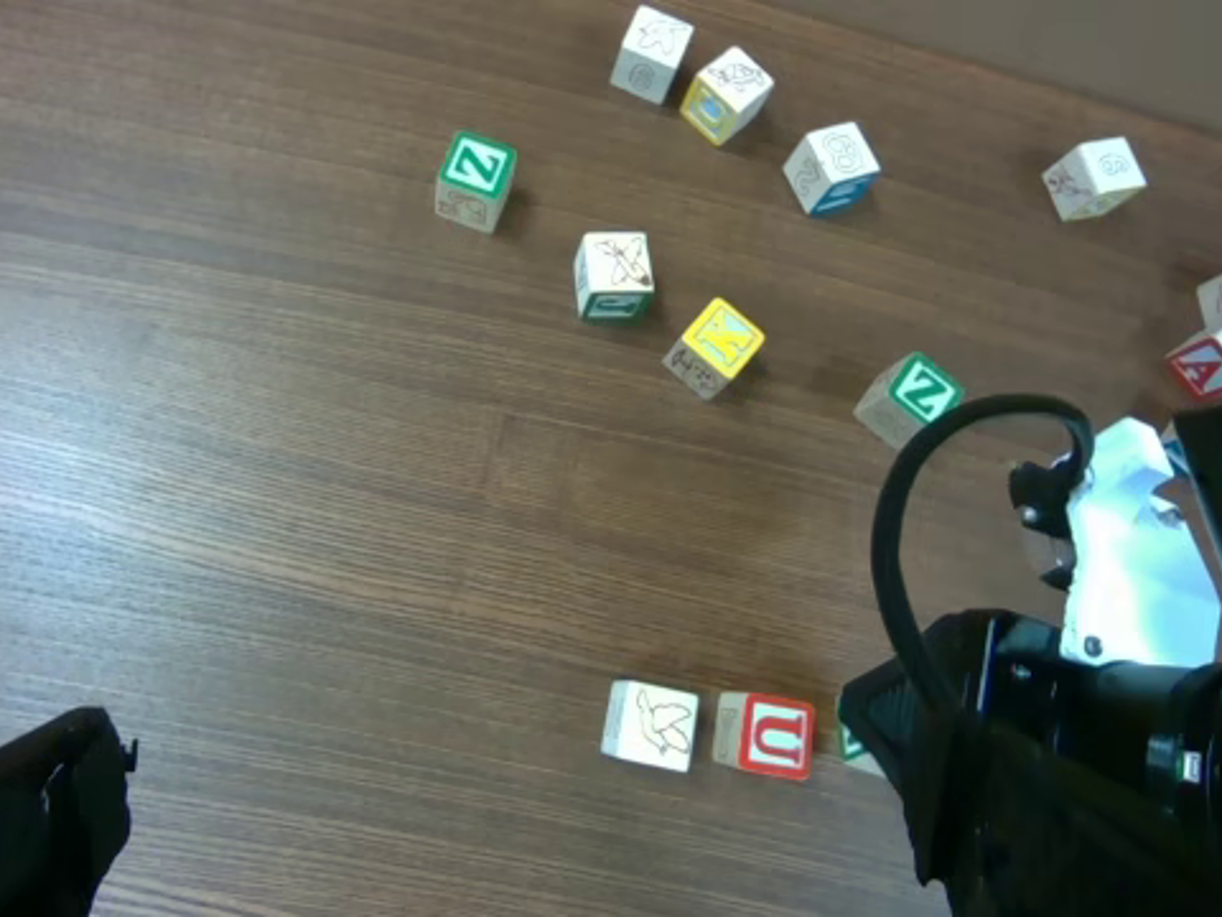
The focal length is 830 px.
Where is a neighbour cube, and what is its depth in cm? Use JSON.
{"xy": [1095, 177], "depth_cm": 43.1}
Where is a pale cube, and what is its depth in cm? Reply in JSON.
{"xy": [660, 36], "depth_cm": 41.7}
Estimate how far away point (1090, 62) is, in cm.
47.0
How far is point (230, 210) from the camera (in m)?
0.394
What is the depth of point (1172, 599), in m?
0.245
